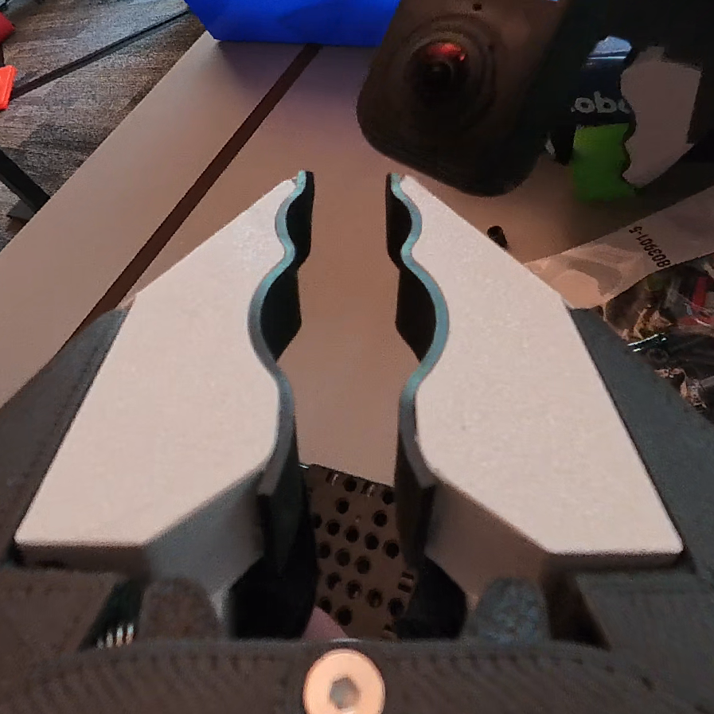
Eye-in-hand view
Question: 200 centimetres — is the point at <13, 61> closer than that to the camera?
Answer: No.

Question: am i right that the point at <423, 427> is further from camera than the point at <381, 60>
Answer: No.

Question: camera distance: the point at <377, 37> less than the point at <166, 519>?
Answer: No.

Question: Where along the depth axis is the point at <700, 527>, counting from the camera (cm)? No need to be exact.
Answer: That's 7 centimetres.

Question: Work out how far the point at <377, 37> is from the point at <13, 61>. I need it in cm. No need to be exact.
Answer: It's about 352 centimetres.

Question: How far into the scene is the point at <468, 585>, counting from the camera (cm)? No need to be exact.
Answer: 8 centimetres.

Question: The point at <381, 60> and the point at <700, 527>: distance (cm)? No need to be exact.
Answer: Best guess: 12 centimetres.

